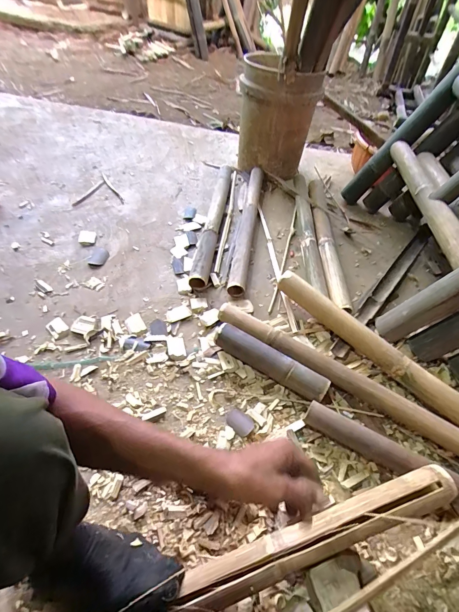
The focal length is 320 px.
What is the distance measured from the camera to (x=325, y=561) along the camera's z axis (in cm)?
47.1

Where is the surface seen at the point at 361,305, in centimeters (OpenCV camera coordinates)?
(35.0, -0.1, 84.4)

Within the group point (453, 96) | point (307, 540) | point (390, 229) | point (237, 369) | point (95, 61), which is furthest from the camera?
point (95, 61)

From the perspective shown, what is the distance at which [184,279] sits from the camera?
873mm

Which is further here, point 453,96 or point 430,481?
point 453,96

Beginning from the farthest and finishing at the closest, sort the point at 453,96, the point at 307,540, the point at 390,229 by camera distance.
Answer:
the point at 390,229 > the point at 453,96 > the point at 307,540

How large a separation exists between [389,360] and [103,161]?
1.23 m

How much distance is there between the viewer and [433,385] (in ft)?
2.16

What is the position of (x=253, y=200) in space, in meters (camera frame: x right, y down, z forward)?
(0.084, -0.364, 1.096)

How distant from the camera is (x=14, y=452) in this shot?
0.607 ft

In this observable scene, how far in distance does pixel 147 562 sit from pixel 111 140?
145.2cm

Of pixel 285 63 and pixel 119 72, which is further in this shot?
pixel 119 72

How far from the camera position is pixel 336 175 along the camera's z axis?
132.0 centimetres

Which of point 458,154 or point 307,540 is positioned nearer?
point 307,540

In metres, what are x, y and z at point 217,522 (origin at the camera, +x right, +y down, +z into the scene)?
(-0.020, 0.365, 0.538)

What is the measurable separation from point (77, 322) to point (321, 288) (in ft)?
2.05

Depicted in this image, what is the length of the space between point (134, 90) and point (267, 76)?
1566 mm

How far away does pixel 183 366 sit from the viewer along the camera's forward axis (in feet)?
2.33

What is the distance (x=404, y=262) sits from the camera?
0.96 metres

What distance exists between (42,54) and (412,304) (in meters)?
2.66

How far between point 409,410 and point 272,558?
380 mm

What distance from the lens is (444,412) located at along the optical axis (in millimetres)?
659

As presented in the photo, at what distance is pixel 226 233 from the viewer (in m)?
1.02
